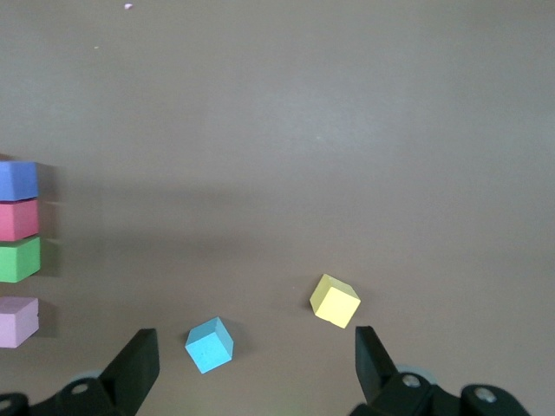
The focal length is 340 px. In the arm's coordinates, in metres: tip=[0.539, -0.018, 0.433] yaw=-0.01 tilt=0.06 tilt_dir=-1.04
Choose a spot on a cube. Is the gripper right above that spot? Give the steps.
Cube: at (334, 301)
Spot straight below the gripper: (263, 202)
Gap right in the picture ≈ 0.116 m
Gap up in the picture ≈ -0.159 m
Picture right, in the arm's axes = (cos(yaw), sin(yaw)) = (cos(-0.01), sin(-0.01)) = (1.000, -0.010)
Picture up, in the arm's axes = (-sin(yaw), cos(yaw)) = (0.010, 1.000)
Move = gap right × picture right + gap up × picture up = 0.116 × (1.000, -0.010) + (-0.159) × (0.010, 1.000) = (0.114, -0.160) m
Goal = tip + move = (0.539, -0.018) + (0.114, -0.160) = (0.653, -0.178) m
Length of the move = √(0.114² + (-0.160)²) = 0.196 m
Lined up (within 0.02 m)? 0.196 ≥ 0.02, so no
